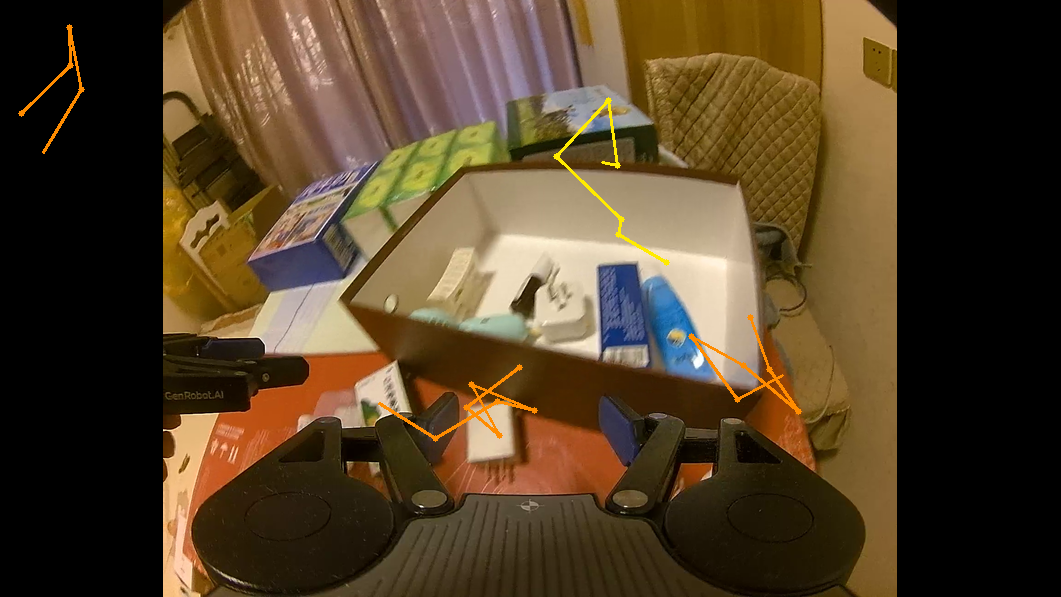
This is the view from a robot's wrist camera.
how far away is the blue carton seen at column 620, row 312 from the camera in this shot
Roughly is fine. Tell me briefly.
Somewhere near 27 centimetres.
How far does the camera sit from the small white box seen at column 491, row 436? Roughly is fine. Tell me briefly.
It's 27 centimetres away.
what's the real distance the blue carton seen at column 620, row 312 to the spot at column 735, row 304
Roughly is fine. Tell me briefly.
~12 centimetres
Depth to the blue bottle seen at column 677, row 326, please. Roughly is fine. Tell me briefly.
Its depth is about 30 centimetres.
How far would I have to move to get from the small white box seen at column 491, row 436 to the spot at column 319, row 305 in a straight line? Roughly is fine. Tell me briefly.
About 40 centimetres.
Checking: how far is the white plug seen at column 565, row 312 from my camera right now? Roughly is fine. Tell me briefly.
About 33 centimetres.
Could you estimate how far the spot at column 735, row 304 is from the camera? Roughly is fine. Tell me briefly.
Roughly 28 centimetres.
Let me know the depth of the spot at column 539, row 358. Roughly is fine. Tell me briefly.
Around 21 centimetres.
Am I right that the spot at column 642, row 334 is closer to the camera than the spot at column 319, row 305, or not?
Yes
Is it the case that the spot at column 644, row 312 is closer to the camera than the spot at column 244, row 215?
Yes
